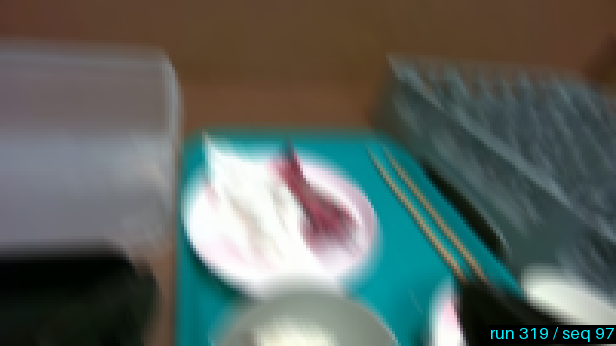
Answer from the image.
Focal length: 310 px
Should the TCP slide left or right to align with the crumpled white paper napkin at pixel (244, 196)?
left
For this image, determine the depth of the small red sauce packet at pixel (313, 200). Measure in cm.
29.6
